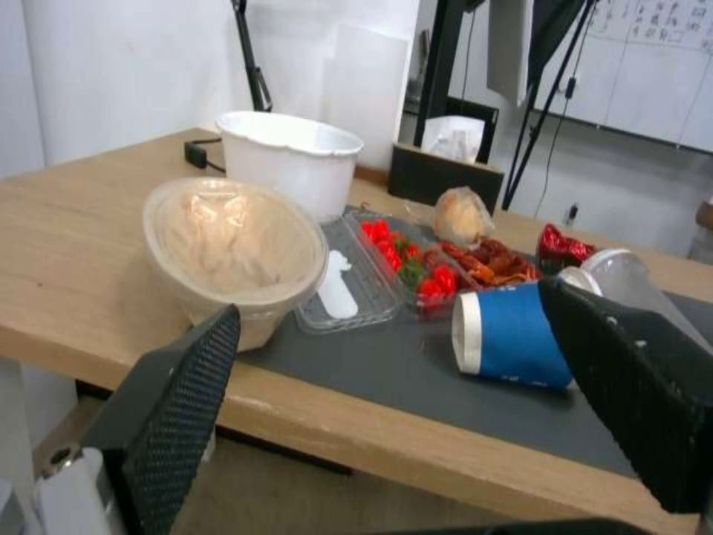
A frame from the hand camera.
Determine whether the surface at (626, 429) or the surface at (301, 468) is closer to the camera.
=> The surface at (626, 429)
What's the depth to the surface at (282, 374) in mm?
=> 280 mm
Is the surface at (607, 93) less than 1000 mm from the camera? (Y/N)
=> N
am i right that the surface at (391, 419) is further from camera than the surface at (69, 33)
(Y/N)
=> N
